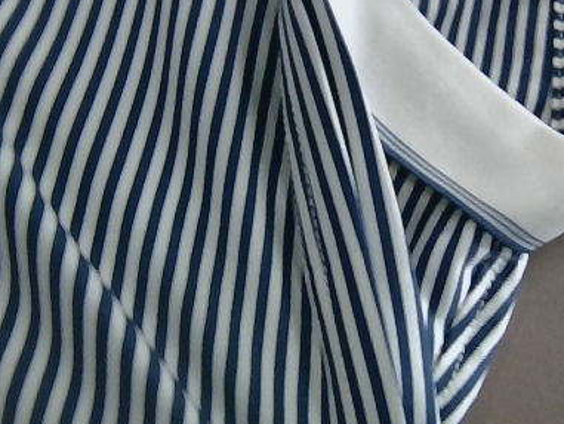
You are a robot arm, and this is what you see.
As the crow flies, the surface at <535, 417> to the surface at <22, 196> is 14.6 centimetres.
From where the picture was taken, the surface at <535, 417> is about 17.6 centimetres away.
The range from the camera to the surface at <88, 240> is 18.3 centimetres.
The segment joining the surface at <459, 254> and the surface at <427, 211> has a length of 1.6 centimetres.
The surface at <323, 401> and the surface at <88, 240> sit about 7.3 centimetres from each other.
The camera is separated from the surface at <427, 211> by 19.1 centimetres.
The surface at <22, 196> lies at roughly 18.2 centimetres from the camera.
